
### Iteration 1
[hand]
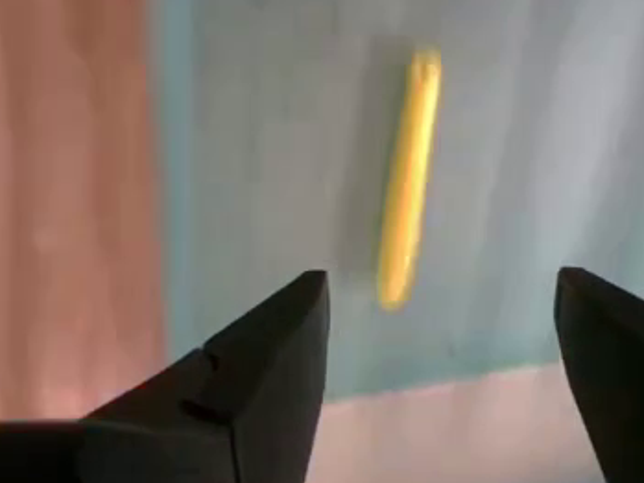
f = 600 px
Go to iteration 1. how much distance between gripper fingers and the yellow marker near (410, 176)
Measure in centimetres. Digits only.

9.1


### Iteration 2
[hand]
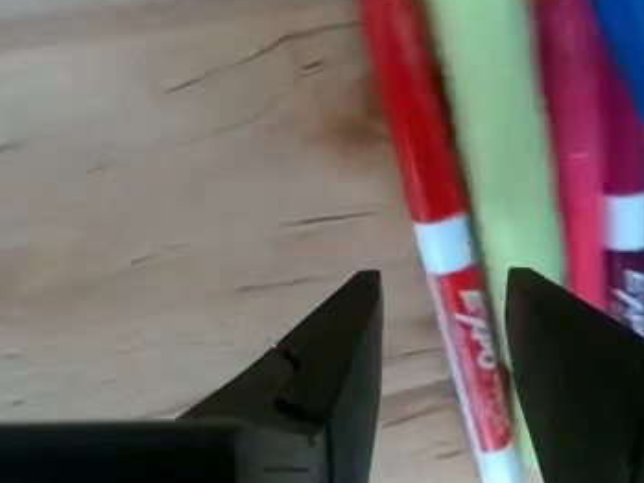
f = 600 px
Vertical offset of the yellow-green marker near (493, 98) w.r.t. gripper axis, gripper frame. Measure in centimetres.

up by 3.2

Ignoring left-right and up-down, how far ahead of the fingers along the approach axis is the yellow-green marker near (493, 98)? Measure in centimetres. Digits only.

1.7


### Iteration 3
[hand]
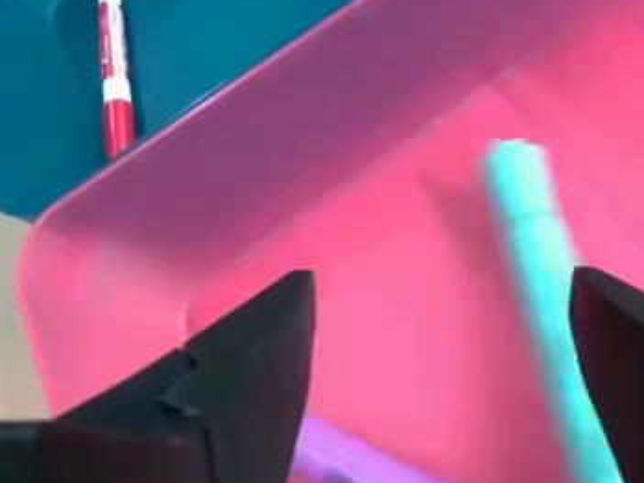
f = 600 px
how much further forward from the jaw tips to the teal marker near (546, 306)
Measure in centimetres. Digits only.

6.2


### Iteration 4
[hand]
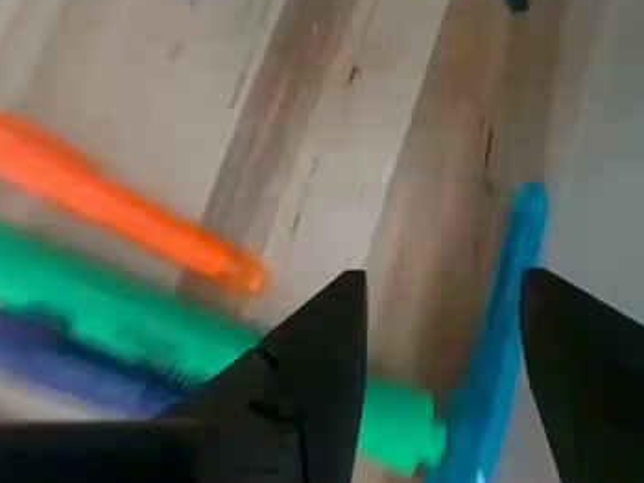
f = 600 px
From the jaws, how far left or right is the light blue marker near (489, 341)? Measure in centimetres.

right by 1.3

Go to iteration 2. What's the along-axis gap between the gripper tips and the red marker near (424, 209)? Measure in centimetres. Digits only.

1.5

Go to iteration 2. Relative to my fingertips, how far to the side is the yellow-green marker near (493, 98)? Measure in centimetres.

right by 0.8

